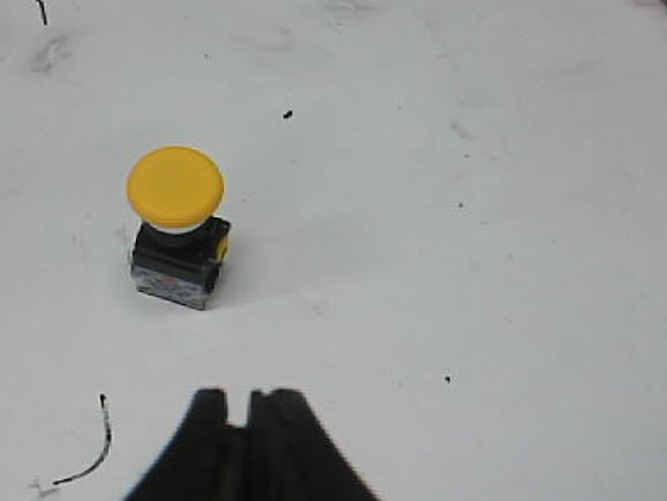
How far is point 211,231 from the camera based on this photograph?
34.6 cm

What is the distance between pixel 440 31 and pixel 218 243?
0.701 feet

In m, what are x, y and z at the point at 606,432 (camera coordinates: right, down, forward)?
(0.117, 0.078, 0.372)

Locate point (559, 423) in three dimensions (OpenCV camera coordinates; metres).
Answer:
(0.097, 0.075, 0.372)

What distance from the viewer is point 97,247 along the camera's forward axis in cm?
39.0

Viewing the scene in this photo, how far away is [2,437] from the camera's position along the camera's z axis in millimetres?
337

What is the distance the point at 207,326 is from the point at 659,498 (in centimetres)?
20.3

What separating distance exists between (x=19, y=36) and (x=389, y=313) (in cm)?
25.6

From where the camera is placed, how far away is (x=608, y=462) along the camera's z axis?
0.365 m

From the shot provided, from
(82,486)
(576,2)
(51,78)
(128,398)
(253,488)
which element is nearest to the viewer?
(253,488)

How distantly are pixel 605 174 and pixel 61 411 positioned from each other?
0.967 feet

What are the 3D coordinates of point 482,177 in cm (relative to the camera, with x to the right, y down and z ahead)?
(7.6, -3.7, 43.8)

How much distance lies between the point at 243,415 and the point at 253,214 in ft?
0.340

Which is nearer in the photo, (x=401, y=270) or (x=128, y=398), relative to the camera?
(x=128, y=398)

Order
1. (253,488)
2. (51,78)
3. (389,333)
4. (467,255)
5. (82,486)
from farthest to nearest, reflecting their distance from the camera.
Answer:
(51,78), (467,255), (389,333), (82,486), (253,488)

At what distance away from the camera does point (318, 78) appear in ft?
1.513

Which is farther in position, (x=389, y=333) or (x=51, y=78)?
(x=51, y=78)

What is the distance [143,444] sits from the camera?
344mm

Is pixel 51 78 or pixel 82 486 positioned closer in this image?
pixel 82 486

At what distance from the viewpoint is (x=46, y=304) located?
371 mm

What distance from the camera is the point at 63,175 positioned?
409mm

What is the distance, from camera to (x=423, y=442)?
0.360 m
